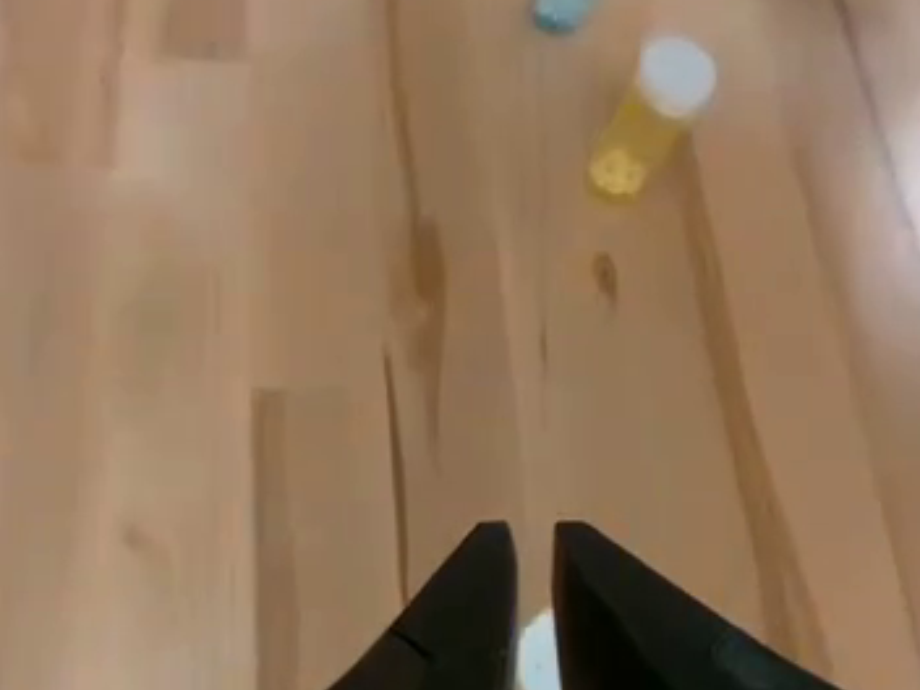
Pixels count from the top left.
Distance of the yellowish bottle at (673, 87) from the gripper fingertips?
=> 8.4 in
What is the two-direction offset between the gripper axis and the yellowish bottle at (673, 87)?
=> right by 2.2 in, then up by 2.4 in
